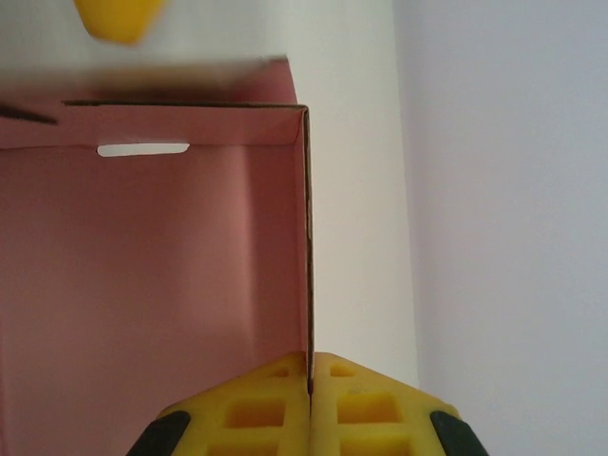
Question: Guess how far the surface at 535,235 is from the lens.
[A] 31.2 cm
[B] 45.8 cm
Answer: [B] 45.8 cm

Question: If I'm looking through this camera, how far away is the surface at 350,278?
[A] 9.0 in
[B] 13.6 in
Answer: [B] 13.6 in

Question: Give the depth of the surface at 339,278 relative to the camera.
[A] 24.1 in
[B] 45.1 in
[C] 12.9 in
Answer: [C] 12.9 in

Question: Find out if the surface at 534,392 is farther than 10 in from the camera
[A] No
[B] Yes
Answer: [B] Yes

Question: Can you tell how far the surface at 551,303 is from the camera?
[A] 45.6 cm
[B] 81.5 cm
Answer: [A] 45.6 cm

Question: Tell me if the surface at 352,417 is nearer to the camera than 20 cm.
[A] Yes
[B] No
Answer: [A] Yes

